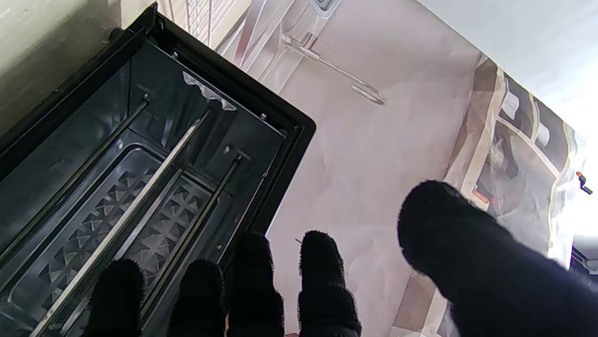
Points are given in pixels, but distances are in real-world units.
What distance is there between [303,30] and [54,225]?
0.700m

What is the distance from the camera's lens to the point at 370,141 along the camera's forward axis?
794 mm

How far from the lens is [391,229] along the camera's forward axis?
744 mm

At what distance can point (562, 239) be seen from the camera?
89.1cm

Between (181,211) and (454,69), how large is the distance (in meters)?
0.875

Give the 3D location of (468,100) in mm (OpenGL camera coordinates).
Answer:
(458, 186, -940)

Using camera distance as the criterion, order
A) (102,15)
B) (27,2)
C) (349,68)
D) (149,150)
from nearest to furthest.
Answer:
(27,2) → (102,15) → (149,150) → (349,68)

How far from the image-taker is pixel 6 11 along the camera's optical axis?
6.38 inches

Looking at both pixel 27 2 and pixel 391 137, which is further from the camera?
pixel 391 137

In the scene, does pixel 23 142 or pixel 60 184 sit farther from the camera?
pixel 60 184

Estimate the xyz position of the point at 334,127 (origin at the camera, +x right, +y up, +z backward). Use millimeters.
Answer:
(79, 94, -772)

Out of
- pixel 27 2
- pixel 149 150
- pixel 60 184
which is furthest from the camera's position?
pixel 149 150

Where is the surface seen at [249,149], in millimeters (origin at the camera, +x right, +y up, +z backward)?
(-50, 18, -324)

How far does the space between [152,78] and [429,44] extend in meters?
0.871

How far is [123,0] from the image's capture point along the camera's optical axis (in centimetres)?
25.8

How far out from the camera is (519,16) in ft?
3.172

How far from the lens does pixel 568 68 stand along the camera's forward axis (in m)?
1.035

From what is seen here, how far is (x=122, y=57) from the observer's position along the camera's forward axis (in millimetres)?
237

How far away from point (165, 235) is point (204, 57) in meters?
0.204

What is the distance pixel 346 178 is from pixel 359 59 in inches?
12.85

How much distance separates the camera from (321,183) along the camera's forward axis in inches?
27.88

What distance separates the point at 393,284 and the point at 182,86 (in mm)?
607

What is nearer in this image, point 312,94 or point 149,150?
point 149,150
